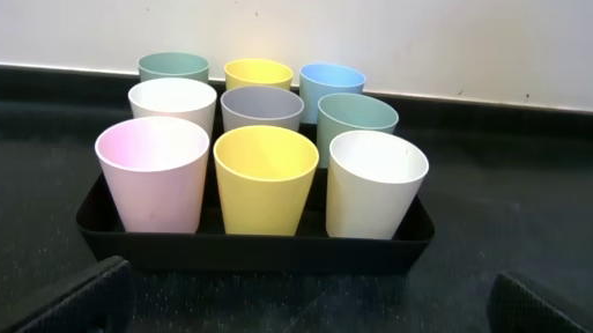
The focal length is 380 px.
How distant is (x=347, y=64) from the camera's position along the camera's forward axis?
0.466 meters

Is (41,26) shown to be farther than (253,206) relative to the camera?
Yes

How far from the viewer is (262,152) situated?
288mm

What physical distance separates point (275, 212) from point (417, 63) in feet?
1.052

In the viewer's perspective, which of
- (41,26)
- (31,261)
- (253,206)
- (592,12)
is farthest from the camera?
(592,12)

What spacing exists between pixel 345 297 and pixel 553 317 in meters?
0.215

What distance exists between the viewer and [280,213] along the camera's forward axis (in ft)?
0.834

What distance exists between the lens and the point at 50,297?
0.257 ft

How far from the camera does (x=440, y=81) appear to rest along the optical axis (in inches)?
19.29

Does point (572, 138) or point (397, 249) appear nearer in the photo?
point (397, 249)

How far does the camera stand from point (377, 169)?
0.303 m

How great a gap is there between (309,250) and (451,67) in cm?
34.1

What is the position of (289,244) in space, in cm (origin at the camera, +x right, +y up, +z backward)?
(-0.5, -5.5, -26.1)

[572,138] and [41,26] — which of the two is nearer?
[41,26]

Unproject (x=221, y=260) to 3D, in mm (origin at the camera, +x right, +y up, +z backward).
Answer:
(-54, -68, -270)

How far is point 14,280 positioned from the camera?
25.4cm

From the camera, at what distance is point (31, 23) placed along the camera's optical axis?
0.414m

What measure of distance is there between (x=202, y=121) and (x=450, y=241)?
243 millimetres

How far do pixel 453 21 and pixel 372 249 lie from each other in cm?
32.6

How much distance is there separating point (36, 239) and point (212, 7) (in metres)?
0.290

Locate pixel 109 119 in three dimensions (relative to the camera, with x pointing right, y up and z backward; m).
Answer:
(-0.226, 0.056, -0.448)

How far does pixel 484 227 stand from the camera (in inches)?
14.14

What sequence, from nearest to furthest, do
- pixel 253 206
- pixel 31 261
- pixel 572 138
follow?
1. pixel 253 206
2. pixel 31 261
3. pixel 572 138
